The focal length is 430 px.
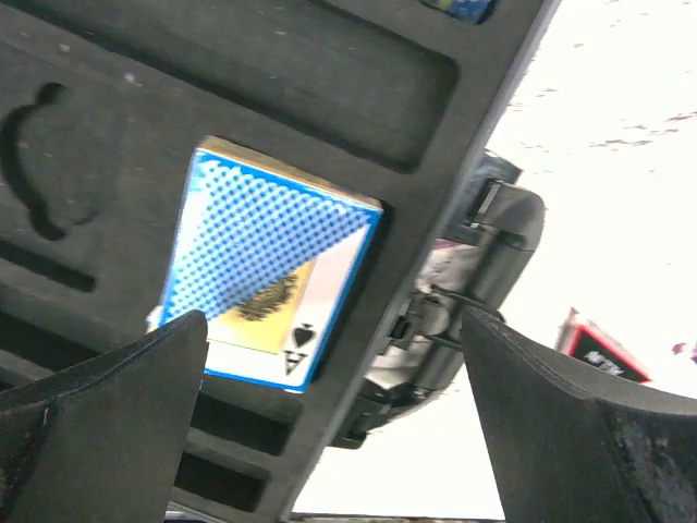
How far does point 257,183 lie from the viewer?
0.14 metres

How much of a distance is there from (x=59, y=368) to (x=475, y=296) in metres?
0.21

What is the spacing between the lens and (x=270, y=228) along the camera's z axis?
0.15 m

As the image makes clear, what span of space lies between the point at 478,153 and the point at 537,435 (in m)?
0.10

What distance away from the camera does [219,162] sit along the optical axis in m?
0.14

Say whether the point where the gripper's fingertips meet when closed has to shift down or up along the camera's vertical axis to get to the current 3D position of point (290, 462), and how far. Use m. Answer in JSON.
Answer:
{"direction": "down", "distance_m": 0.083}

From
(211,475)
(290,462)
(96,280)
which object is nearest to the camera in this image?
(96,280)

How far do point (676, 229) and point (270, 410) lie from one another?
0.22 meters

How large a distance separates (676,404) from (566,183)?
0.16 metres

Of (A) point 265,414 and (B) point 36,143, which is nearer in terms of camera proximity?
(B) point 36,143

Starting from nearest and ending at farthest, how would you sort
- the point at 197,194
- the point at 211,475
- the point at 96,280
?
the point at 197,194 → the point at 96,280 → the point at 211,475

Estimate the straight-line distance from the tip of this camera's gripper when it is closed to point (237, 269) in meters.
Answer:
0.04

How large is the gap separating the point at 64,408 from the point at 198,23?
143 mm

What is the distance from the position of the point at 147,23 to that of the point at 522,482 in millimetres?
194

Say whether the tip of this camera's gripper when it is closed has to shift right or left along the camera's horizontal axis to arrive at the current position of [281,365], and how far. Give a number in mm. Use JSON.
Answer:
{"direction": "left", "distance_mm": 23}

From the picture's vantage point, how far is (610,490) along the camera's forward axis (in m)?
0.07

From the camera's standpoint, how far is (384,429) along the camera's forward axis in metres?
0.27

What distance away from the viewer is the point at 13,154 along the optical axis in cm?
18.2

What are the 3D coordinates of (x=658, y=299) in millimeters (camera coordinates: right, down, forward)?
(159, 18, 219)

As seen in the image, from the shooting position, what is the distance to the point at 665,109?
184 mm

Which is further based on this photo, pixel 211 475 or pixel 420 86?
pixel 211 475

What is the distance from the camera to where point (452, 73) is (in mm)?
147

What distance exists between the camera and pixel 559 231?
210 mm

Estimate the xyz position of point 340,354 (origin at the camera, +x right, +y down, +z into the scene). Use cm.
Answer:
(-0.5, 3.9, 18.5)

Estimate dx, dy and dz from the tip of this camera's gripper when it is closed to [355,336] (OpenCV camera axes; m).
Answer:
(0.007, 0.011, 0.032)

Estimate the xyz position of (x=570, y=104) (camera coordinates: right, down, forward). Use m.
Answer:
(0.096, -0.071, 0.187)

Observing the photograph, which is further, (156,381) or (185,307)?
(185,307)
